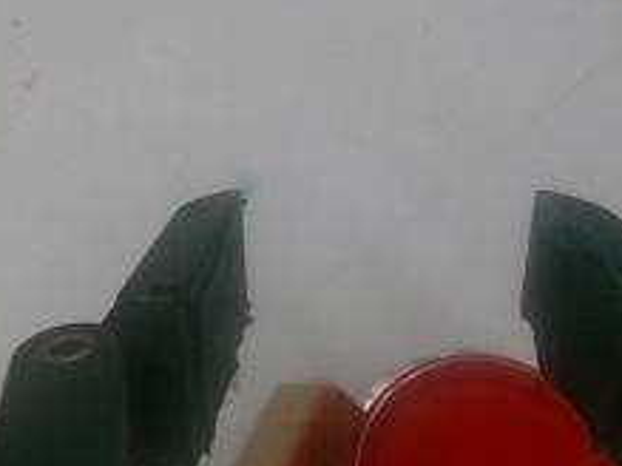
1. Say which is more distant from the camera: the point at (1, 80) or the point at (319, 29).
the point at (319, 29)
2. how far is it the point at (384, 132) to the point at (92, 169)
about 4.3 inches
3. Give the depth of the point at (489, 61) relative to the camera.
about 10.9 inches
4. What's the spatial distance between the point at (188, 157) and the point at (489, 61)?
about 5.7 inches
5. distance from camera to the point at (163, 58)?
about 10.0 inches
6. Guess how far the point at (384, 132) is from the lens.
about 9.6 inches
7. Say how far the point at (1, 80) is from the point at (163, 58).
about 2.4 inches
